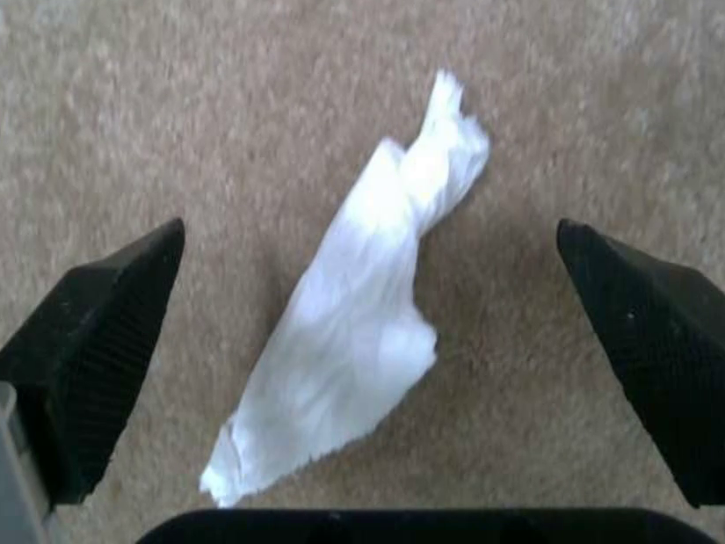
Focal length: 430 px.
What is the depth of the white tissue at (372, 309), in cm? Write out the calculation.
True span ≈ 5.0 cm
Opposite edges: (304, 273), (434, 343)
Span in the image = √((434 − 304)² + (343 − 273)²) = 148 px
Depth = focal length × true span ÷ span in the image = 430 × 5.0 ÷ 148 = 14.5 cm
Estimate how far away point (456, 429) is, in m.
0.156
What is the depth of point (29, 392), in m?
0.067
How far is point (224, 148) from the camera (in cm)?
17.1
